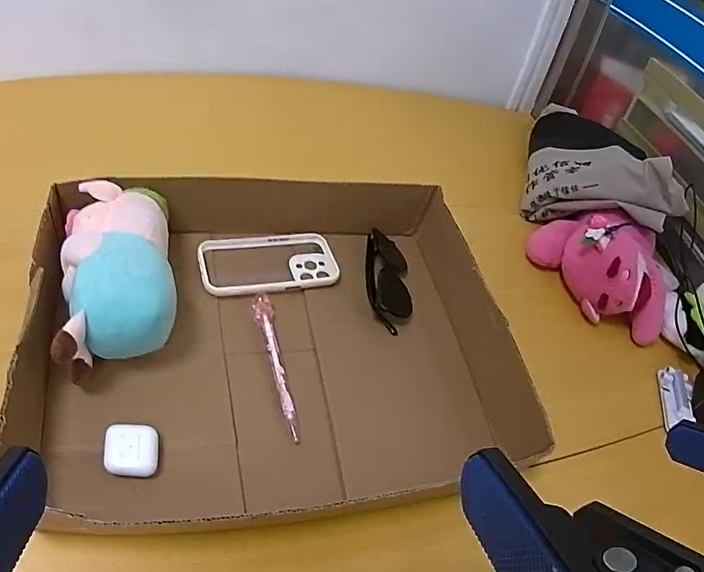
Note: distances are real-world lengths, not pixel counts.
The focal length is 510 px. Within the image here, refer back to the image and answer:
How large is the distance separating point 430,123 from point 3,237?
745 millimetres

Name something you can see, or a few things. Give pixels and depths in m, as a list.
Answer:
- pink-and-turquoise plush (120, 279): 0.364 m

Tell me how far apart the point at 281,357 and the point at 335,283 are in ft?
0.40

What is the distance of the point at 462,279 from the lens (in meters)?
0.55

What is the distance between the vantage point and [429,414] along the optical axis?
47.4 cm

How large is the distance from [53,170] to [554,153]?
2.649 feet

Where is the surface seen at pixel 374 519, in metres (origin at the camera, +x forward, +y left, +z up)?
(0.390, -0.025, -0.193)

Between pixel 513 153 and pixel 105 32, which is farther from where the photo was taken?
pixel 513 153

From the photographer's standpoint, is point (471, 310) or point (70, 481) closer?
point (70, 481)

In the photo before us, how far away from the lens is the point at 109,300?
1.170ft

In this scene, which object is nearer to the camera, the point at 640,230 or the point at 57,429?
the point at 57,429

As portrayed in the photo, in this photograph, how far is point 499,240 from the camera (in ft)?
2.35

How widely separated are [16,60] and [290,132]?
523mm

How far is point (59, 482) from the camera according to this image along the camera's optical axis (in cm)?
32.4

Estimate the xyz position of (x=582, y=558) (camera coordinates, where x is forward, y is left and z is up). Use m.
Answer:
(0.072, -0.042, -0.046)

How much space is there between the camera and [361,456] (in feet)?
1.39

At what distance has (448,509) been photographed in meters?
0.41

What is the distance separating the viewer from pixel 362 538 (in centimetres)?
37.7
